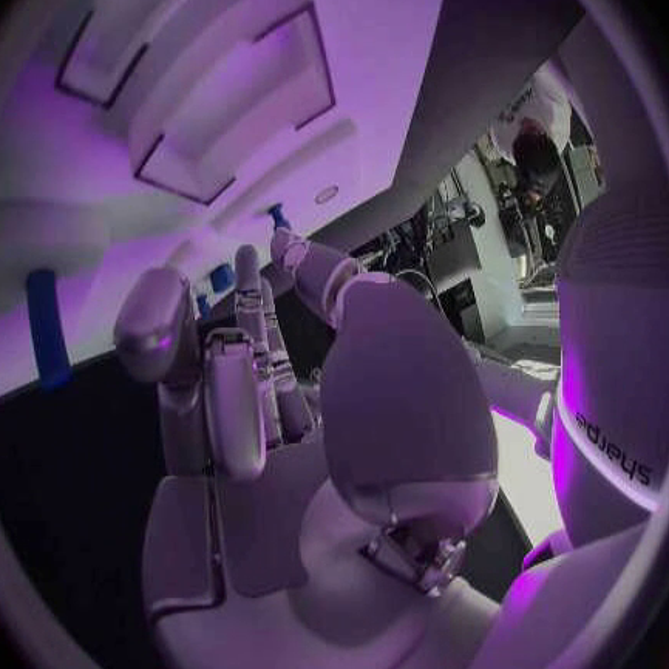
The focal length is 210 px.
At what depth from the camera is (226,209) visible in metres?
0.115

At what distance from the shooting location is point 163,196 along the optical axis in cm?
7.1

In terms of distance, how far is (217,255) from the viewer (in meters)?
0.160

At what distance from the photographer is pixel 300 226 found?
0.694ft

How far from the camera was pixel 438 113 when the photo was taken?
128mm

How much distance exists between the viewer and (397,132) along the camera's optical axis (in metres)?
0.132

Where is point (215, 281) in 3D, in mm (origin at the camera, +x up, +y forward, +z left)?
(40, 178, 114)

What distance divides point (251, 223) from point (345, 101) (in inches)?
3.92

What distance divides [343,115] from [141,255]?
14.2 centimetres

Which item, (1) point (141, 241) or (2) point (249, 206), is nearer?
(1) point (141, 241)

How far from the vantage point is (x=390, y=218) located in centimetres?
48.1

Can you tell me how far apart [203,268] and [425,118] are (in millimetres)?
224

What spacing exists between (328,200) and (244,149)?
132 mm

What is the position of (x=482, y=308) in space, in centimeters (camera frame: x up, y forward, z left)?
(30.8, 289.9, -240.5)

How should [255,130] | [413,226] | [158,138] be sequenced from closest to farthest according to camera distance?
[158,138] < [255,130] < [413,226]

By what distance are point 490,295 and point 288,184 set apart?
3.729 metres

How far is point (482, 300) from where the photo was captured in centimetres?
287.5

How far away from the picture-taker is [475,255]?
54.55 inches

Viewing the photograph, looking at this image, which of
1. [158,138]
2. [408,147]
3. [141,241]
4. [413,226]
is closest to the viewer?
[158,138]

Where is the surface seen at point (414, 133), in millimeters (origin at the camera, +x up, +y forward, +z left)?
(147, 151, -77)

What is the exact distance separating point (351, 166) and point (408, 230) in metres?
0.700

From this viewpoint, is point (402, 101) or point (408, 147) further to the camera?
point (408, 147)

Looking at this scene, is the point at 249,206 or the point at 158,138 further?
the point at 249,206
